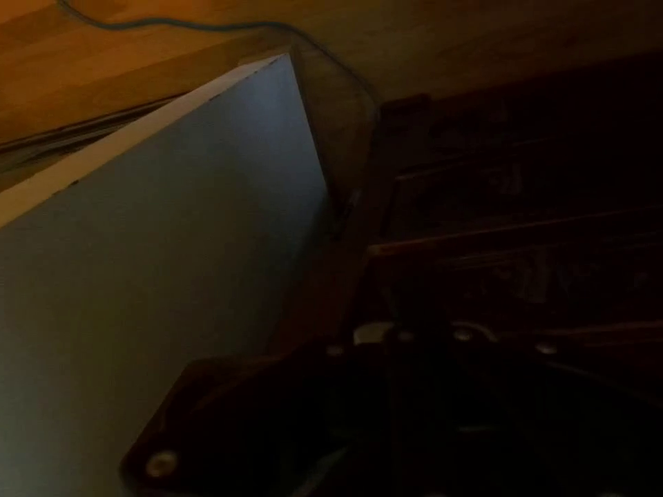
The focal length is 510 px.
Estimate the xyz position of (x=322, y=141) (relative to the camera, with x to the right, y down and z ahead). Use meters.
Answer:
(-0.020, -0.238, 1.130)

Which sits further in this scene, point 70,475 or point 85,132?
point 85,132

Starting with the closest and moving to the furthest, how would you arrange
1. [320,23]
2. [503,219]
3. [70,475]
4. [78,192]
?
1. [70,475]
2. [78,192]
3. [503,219]
4. [320,23]

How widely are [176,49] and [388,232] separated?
0.786 m

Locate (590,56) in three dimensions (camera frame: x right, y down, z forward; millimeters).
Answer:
(480, -356, 958)

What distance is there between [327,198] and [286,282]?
0.347m

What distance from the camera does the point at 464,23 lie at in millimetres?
969

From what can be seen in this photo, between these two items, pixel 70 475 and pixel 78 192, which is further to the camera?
pixel 78 192

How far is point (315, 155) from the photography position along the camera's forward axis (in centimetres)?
112.8

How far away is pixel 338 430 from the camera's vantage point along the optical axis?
0.124 meters

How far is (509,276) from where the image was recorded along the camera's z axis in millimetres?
393

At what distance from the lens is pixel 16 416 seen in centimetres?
37.4

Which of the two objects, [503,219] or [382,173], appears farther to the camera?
[382,173]

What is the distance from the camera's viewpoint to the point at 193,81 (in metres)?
1.114

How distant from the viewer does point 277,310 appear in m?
0.842

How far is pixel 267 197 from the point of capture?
0.857 meters

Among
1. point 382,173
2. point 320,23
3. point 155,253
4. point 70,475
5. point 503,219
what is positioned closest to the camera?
point 70,475

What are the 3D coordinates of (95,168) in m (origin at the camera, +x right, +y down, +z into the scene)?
(-0.226, -0.077, 0.480)

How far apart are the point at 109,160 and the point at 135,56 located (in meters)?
0.732

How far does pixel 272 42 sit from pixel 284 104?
0.161 metres

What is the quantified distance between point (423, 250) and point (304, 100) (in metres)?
0.704

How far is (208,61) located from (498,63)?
0.598 m

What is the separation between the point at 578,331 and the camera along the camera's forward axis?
33.2cm
